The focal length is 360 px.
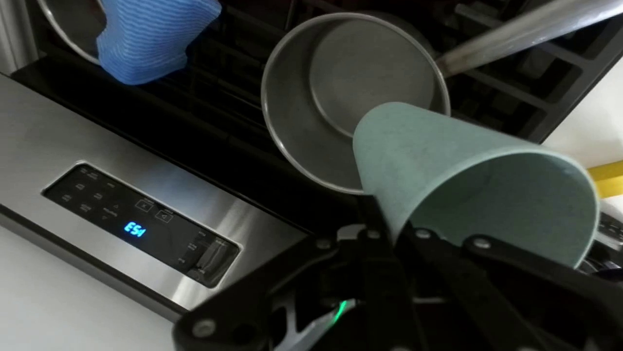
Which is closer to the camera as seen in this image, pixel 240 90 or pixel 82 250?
pixel 82 250

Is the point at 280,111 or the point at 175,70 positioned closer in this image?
the point at 280,111

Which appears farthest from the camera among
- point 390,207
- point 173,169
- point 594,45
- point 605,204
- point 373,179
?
point 173,169

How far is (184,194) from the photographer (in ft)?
1.691

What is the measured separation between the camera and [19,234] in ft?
1.574

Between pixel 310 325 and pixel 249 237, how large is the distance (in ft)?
1.306

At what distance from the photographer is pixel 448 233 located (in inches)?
8.35

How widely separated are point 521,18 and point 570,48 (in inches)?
4.96

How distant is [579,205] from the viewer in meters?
0.155

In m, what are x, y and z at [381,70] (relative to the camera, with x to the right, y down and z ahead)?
(0.077, -0.122, 0.406)

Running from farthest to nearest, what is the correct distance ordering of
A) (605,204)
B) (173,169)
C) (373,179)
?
(173,169)
(605,204)
(373,179)

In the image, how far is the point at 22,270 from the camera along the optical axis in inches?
19.23

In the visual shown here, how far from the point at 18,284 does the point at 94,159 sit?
19.0 cm

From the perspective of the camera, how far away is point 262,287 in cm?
9.8

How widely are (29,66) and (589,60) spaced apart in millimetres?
838

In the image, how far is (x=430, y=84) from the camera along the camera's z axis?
394 mm

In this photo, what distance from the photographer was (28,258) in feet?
1.624

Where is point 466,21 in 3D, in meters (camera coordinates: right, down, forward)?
(0.163, -0.167, 0.382)

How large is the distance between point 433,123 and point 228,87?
1.350 feet

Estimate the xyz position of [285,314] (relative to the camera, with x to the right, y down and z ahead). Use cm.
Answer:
(-0.8, 3.9, 10.3)

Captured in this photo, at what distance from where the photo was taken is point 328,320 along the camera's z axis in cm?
12.0

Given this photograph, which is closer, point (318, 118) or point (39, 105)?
point (318, 118)

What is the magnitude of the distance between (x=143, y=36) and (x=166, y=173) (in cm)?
19.4
